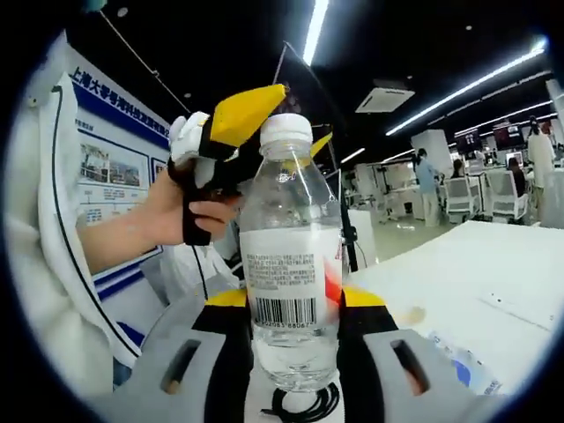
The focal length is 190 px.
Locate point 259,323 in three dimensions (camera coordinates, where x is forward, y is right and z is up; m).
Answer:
(0.084, -0.017, -0.064)

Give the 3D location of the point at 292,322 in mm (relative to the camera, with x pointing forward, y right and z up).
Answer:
(80, 0, -58)

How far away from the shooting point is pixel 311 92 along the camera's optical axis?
51.1 cm

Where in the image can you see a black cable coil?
(304, 405)

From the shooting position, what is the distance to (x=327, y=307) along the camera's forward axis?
84 mm

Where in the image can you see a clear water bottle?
(289, 273)

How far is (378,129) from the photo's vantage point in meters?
4.382

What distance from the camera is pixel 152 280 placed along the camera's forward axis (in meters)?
0.643

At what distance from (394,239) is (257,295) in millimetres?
3686

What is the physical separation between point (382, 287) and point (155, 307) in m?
1.722

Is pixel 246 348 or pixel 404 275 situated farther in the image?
pixel 404 275

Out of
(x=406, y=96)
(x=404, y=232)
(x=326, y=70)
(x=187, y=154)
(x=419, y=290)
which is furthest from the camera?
(x=404, y=232)

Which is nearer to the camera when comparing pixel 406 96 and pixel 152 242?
pixel 152 242

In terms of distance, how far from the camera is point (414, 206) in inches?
150.44

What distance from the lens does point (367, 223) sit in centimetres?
204.7

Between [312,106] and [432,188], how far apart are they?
3424 mm

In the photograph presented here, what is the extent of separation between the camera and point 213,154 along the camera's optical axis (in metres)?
0.106

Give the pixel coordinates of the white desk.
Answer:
(458, 282)

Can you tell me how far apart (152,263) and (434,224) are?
4172 mm

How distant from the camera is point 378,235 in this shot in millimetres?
3656
